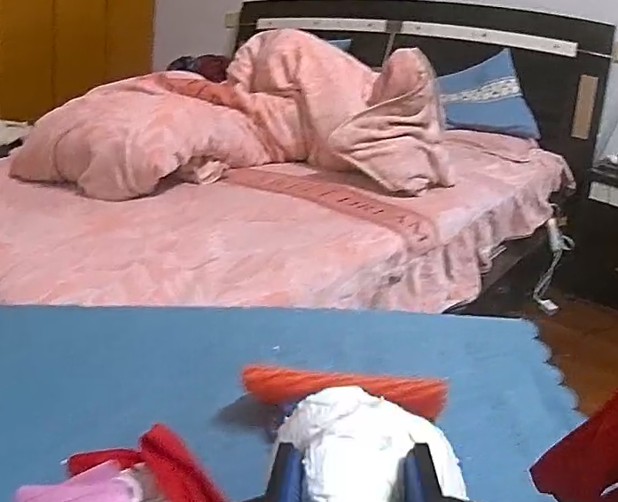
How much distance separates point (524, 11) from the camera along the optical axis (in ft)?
6.54

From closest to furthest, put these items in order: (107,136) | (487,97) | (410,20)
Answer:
(107,136)
(487,97)
(410,20)

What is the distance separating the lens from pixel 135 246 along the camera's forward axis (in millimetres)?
792

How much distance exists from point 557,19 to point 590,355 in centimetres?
136.1

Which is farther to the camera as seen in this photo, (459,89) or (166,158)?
(459,89)

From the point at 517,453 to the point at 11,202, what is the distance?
105.4 centimetres

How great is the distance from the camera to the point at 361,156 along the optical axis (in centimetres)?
113.9

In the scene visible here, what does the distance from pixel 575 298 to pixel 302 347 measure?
163.5cm

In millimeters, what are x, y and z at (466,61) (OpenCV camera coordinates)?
(649, -824, 2166)

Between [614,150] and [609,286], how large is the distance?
604mm

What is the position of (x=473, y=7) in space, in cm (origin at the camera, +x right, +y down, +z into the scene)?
(67.5, -107.3, 212.1)

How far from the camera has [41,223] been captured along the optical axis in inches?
34.43

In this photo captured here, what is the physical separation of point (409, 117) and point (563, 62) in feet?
3.88

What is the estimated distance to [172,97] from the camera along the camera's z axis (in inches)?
44.86

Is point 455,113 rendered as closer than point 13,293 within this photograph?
No

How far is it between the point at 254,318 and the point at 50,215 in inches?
24.75

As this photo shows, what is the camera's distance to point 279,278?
73.8 cm

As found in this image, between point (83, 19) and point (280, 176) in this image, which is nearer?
point (280, 176)

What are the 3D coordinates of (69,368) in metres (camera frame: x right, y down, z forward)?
(-0.200, 0.091, 0.415)

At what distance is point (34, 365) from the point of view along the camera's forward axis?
41.4cm

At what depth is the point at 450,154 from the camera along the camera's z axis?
165.5 centimetres

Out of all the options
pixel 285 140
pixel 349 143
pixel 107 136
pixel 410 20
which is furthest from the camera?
pixel 410 20

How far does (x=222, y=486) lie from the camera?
0.995ft
